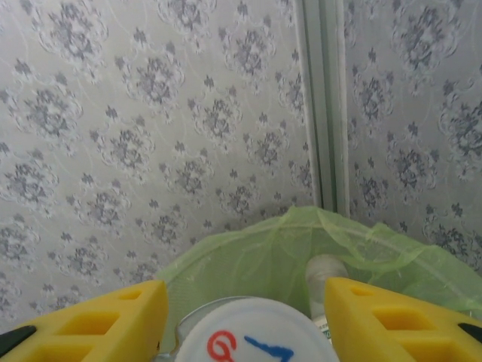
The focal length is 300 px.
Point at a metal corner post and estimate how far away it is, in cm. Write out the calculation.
Position in the image: (324, 105)
Endpoints: (306, 109), (345, 107)
Span in pixels = sqrt((345 - 306)^2 + (109 - 107)^2) = 39 px
True span: about 5.1 cm
Depth = focal length * true span / span in pixels = 300 * 5.1 / 39 = 39.2 cm
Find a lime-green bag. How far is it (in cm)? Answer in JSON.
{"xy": [248, 249], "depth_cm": 30.3}
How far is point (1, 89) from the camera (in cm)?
28.5
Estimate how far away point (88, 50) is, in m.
0.294
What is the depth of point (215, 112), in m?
0.367
